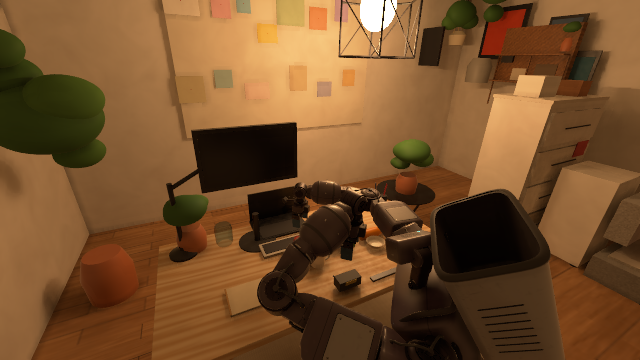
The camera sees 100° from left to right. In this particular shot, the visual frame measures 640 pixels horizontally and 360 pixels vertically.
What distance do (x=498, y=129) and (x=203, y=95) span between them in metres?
3.015

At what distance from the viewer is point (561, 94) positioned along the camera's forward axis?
2676 mm

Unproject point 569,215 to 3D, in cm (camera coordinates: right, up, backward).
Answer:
(232.9, -33.1, -253.9)

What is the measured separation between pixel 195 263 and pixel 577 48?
4103 millimetres

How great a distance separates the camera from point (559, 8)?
314.3 cm

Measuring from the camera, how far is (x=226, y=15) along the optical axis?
2673mm

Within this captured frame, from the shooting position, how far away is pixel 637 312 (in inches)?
83.34

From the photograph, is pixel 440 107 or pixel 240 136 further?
pixel 440 107

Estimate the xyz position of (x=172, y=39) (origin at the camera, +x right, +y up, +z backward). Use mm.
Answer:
(-1393, 1327, -2568)

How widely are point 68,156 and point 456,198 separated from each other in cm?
415.1

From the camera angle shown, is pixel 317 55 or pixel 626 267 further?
pixel 317 55

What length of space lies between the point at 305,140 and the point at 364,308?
87.94 inches

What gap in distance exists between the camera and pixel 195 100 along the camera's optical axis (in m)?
2.825

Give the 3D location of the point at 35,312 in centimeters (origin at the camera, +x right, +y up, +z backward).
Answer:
(-190.6, -88.8, -182.2)

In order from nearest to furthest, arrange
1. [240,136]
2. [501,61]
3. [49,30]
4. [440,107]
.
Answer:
[240,136]
[49,30]
[501,61]
[440,107]

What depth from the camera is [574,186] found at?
247.0 cm

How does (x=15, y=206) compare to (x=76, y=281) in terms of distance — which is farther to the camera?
(x=76, y=281)

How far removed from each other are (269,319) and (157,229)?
2446 mm

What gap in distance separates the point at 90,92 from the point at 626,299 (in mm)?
4184

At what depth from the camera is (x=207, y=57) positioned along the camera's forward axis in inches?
108.19

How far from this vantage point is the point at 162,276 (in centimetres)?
136.4

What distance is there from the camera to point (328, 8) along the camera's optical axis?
3098mm

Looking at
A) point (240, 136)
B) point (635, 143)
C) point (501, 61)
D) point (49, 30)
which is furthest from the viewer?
point (501, 61)
